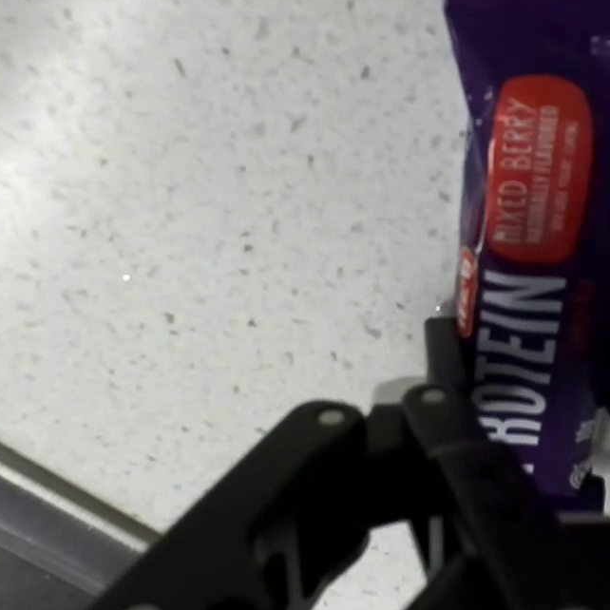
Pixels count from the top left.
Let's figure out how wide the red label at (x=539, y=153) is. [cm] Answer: 1.8 cm
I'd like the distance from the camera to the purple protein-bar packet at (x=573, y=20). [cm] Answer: 11.5 cm
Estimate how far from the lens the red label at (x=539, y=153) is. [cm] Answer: 12.4 cm
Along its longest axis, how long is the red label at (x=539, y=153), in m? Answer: 0.035 m
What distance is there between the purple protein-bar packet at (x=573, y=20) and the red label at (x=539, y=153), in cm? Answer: 2.3 cm
